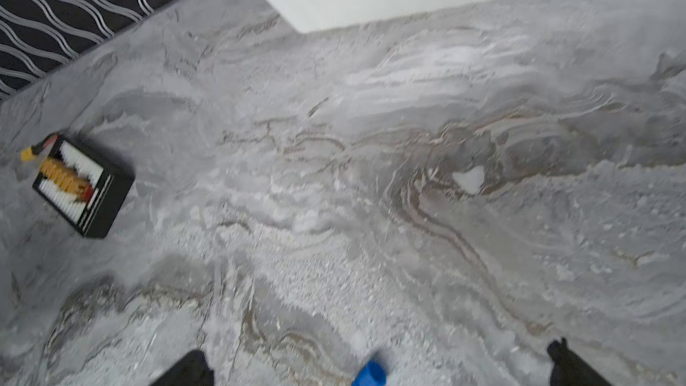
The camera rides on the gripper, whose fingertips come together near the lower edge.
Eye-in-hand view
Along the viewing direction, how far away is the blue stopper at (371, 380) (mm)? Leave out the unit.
207

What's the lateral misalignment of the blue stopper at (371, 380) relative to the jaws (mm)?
left by 10

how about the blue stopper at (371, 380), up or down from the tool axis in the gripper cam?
down

